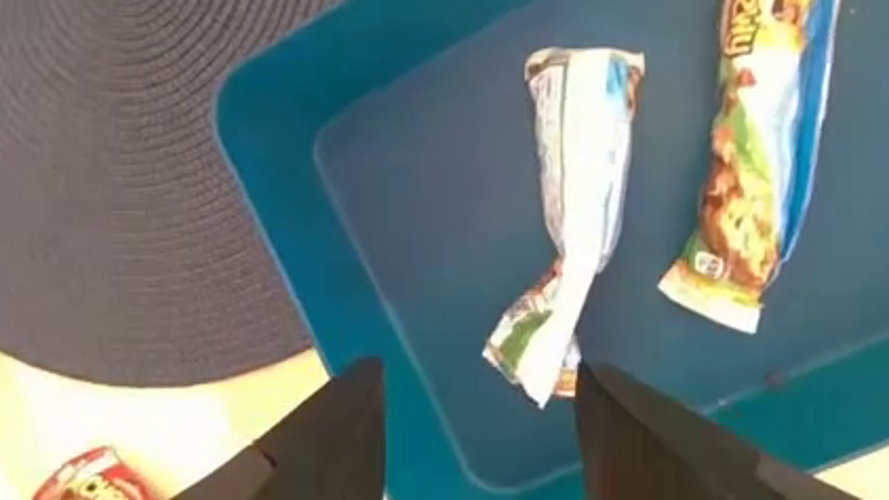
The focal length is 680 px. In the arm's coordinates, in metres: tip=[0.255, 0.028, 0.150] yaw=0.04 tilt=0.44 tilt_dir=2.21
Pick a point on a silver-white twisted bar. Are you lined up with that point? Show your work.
Silver-white twisted bar: at (569, 212)
Going straight down, the gripper lands at: (540, 323)
Gap right in the image ≈ 0.011 m
Gap up in the image ≈ 0.038 m
Image right, in the arm's axes = (cos(yaw), sin(yaw)) = (cos(0.04), sin(0.04)) = (0.999, 0.040)
Image up, in the arm's axes = (-sin(yaw), cos(yaw)) = (-0.040, 0.999)
Move = gap right × image right + gap up × image up = 0.011 × (0.999, 0.040) + 0.038 × (-0.040, 0.999) = (0.009, 0.038) m
Goal = tip + move = (0.255, 0.028) + (0.009, 0.038) = (0.264, 0.066) m
Length of the move = √(0.009² + 0.038²) = 0.039 m
Lined up (within 0.02 m)? 0.039 ≥ 0.02, so no
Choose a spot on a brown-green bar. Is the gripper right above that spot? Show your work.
Brown-green bar: at (761, 117)
Going straight down, the gripper lands at: (540, 323)
Gap right in the image ≈ 0.070 m
Gap up in the image ≈ 0.067 m
Image right, in the arm's axes = (cos(yaw), sin(yaw)) = (cos(0.04), sin(0.04)) = (0.999, 0.040)
Image up, in the arm's axes = (-sin(yaw), cos(yaw)) = (-0.040, 0.999)
Move = gap right × image right + gap up × image up = 0.070 × (0.999, 0.040) + 0.067 × (-0.040, 0.999) = (0.067, 0.070) m
Goal = tip + move = (0.255, 0.028) + (0.067, 0.070) = (0.322, 0.098) m
Length of the move = √(0.067² + 0.070²) = 0.097 m
Lined up (within 0.02 m)? 0.097 ≥ 0.02, so no
